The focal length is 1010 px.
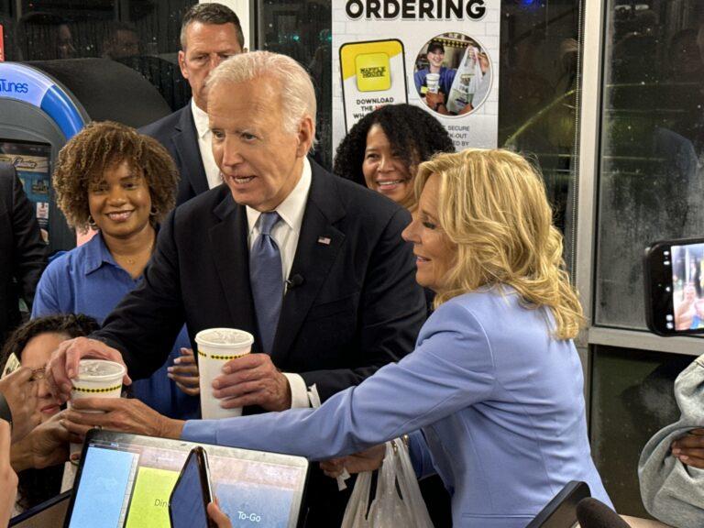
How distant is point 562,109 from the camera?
4.31m

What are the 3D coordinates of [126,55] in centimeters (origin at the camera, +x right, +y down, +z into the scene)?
(-121, -111, 541)

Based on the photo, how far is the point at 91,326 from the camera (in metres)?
2.81

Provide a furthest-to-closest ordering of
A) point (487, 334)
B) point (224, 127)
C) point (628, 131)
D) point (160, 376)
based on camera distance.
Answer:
point (628, 131), point (160, 376), point (224, 127), point (487, 334)

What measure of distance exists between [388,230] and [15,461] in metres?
1.01

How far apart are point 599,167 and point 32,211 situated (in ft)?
8.06

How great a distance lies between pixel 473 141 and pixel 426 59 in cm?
42

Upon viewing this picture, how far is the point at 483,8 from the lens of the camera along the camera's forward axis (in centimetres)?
435

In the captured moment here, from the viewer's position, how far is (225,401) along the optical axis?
84.7 inches

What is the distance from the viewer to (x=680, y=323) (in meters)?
2.23

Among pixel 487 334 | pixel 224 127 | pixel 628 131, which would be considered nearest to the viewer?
pixel 487 334

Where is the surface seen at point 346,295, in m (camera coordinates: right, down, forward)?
(-0.01, 0.08, 2.45)

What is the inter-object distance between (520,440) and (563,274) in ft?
1.52

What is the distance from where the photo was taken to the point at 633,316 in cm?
438

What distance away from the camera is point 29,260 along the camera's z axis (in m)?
4.37

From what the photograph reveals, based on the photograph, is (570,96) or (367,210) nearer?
(367,210)

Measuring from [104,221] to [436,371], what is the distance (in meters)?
1.51

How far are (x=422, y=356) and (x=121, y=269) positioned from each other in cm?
141

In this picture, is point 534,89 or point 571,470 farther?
point 534,89

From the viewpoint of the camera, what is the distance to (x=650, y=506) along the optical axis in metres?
2.32

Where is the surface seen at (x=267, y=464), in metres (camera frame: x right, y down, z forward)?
(-0.15, 0.35, 1.77)

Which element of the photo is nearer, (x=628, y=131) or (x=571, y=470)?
(x=571, y=470)

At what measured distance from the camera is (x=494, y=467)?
6.75ft
